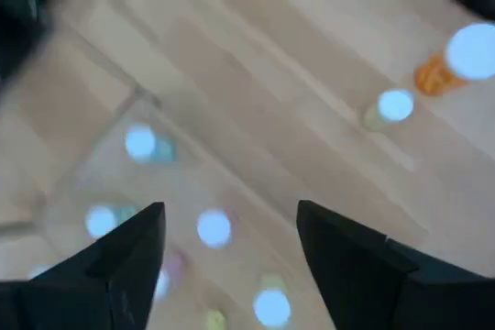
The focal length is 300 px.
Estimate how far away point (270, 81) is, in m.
0.34
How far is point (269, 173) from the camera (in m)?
0.33
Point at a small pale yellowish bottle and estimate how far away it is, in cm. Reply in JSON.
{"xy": [392, 109], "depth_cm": 25.2}
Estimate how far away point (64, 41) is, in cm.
40.6
